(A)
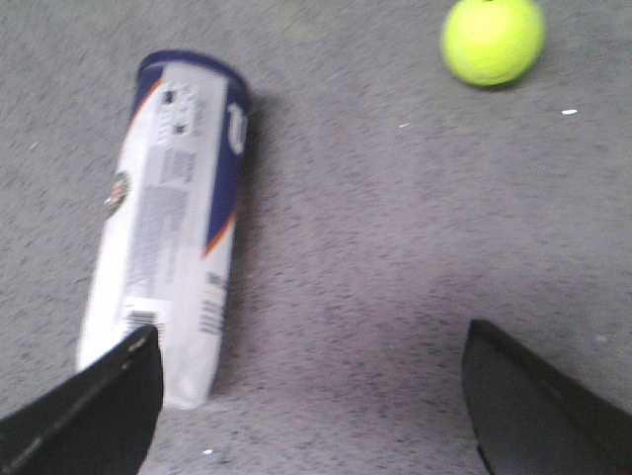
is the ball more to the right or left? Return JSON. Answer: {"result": "right"}
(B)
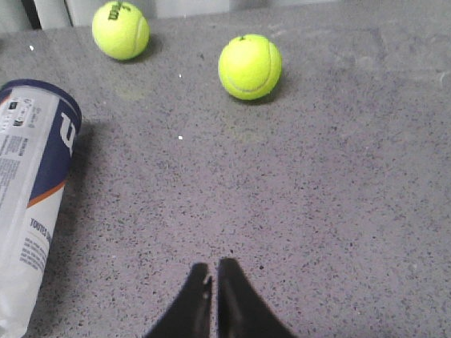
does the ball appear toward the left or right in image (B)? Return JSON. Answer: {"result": "left"}
